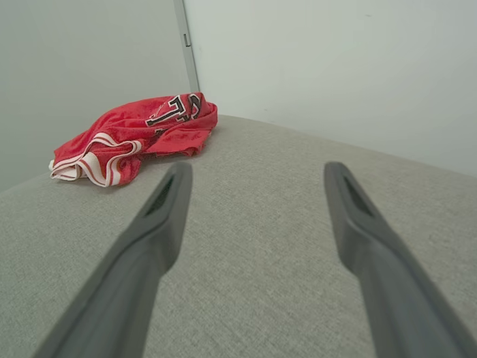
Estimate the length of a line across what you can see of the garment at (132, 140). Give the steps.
True size ≈ 25.5 cm
Edges: (51, 175), (215, 105)
Size in the image = √((215 - 51)² + (175 - 105)²) = 178 px
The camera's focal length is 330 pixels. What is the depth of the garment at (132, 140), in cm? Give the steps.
Depth = focal length · true size / size in the image = 330 · 25.5 / 178 = 47.3 cm
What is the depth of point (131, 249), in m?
0.07
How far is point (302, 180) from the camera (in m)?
0.39
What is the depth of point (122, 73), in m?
0.85
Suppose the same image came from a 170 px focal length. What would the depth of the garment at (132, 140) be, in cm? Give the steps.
Depth = focal length · true size / size in the image = 170 · 25.5 / 178 = 24.4 cm
